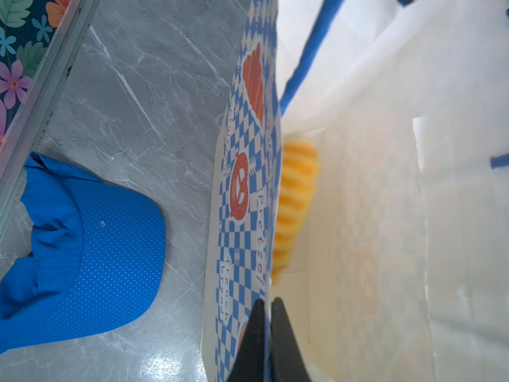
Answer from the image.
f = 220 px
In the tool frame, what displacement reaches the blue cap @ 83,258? Left by 20.3 centimetres, then down by 9.1 centimetres, then forward by 12.6 centimetres.
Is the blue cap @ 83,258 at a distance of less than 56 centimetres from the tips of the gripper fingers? Yes.
